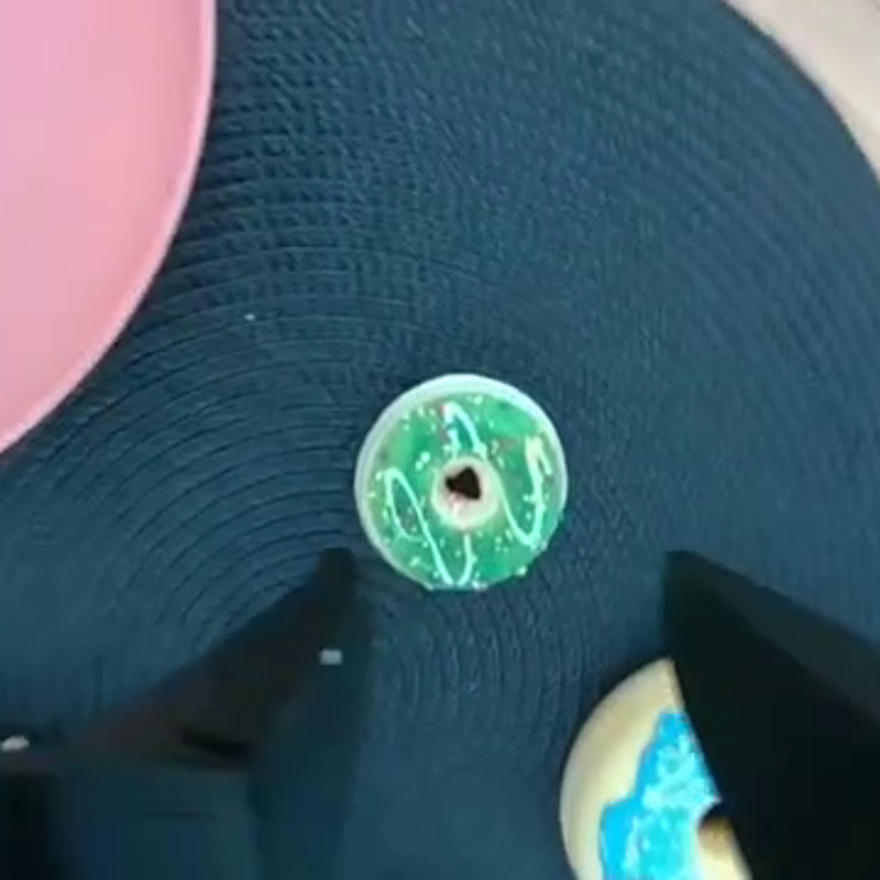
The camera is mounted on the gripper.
If you subtract the horizontal image position of the small green donut seen at (x=460, y=490) from that of the blue donut seen at (x=651, y=788), measured from the left edge, is the result positive?
Answer:
yes
If a loop walks image rows from top to bottom, which of the blue donut seen at (x=651, y=788) or the small green donut seen at (x=460, y=490) does it hit first?
Answer:
the small green donut
From the viewpoint of someone looking back toward the camera, is the blue donut seen at (x=651, y=788) left of the small green donut seen at (x=460, y=490)?
Answer:
yes
Scanning the photo bottom row first and moving up, which gets encountered later, the small green donut seen at (x=460, y=490) or the blue donut seen at (x=651, y=788)?
Answer:
the small green donut
